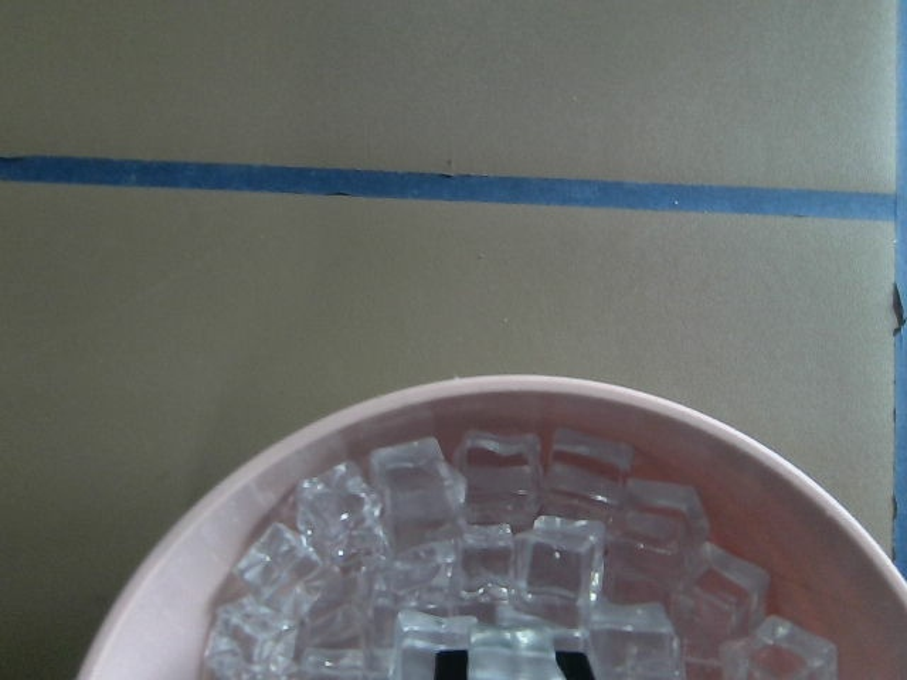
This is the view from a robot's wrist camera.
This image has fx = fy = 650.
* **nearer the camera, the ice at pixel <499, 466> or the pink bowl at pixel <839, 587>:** pink bowl
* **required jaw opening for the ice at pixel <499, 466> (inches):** 0.9
